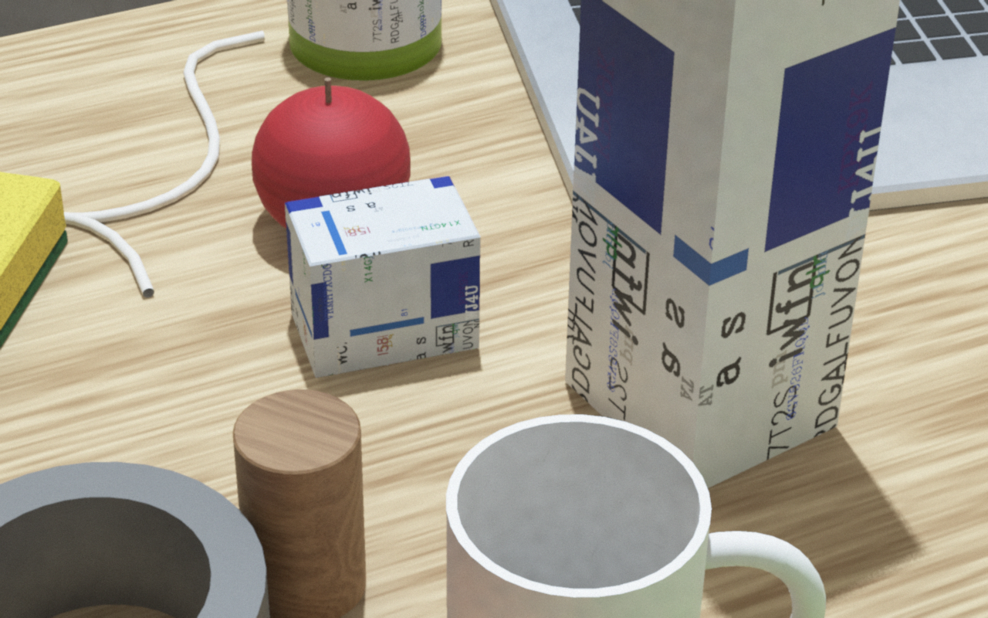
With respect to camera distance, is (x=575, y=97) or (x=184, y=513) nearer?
(x=184, y=513)

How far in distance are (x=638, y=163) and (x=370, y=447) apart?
14.8 centimetres

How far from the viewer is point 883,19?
0.666 meters

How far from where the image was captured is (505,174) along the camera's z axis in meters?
0.899

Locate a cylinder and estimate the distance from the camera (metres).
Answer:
[304, 500], 0.659 metres

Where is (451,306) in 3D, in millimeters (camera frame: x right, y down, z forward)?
(-16, -1, 790)

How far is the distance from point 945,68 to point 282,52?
297 millimetres

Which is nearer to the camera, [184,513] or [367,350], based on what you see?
[184,513]

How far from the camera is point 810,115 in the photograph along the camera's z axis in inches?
26.39

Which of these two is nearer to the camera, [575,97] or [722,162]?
[722,162]

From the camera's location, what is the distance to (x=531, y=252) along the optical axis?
85.6cm

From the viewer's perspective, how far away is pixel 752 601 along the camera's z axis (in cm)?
70.6

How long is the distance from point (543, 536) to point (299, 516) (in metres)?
0.076

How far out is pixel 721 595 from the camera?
70.7 cm

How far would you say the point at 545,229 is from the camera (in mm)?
868

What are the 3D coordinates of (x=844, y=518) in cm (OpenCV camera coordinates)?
(12.1, 7.2, 73.7)

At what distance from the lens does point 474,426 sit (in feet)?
2.536

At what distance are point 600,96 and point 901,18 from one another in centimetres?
32.2
